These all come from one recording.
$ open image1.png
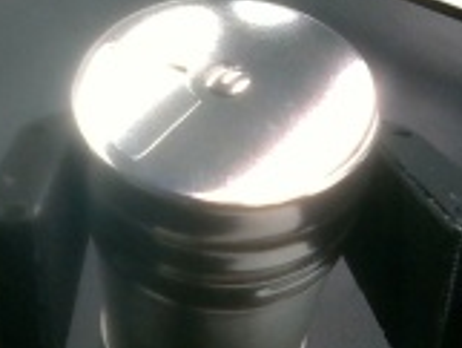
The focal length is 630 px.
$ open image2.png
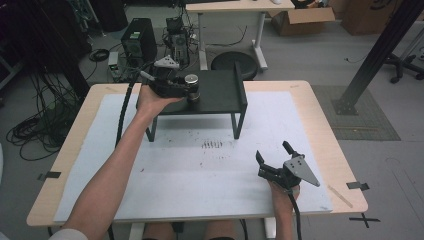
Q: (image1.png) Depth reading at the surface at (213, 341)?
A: 0.081 meters
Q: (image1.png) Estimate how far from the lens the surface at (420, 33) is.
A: 0.221 meters
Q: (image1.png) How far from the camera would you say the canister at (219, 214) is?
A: 0.062 meters
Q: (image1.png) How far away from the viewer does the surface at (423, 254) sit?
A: 0.080 meters
